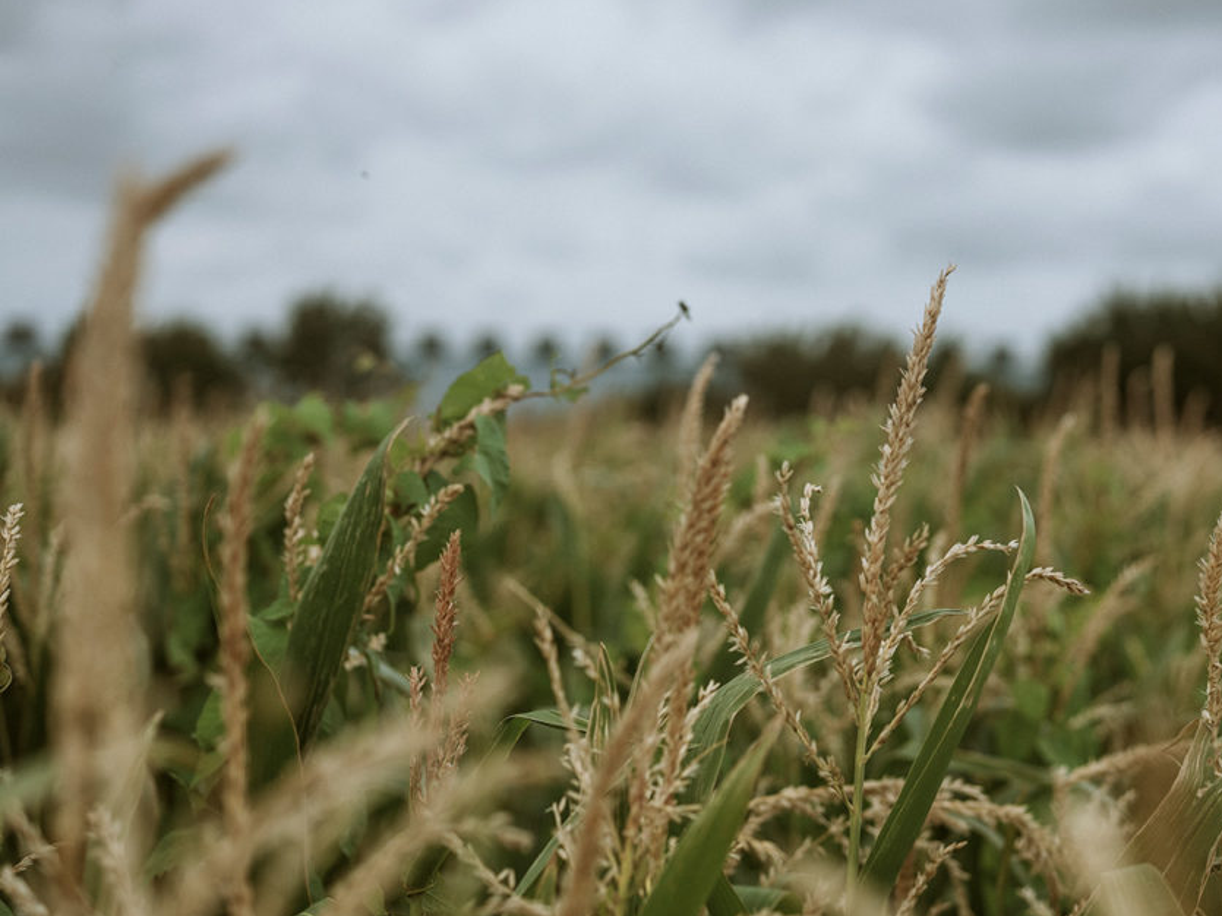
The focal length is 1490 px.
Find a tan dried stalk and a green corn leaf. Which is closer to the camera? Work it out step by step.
Tan dried stalk: at (101, 539), depth ≈ 52.6 cm
Green corn leaf: at (947, 726), depth ≈ 90.6 cm
Compare the depths: 52.6 < 90.6
Answer: tan dried stalk
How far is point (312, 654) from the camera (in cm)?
105.5
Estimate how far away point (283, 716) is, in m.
1.033
